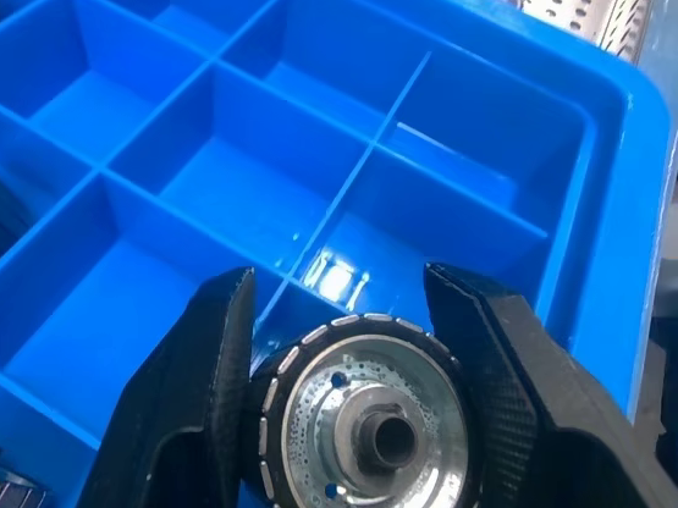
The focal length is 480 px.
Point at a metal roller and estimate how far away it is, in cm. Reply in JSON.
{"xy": [358, 429], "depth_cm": 7.5}
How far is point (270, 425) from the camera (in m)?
0.075
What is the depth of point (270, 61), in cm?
18.5
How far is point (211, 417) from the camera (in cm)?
6.3
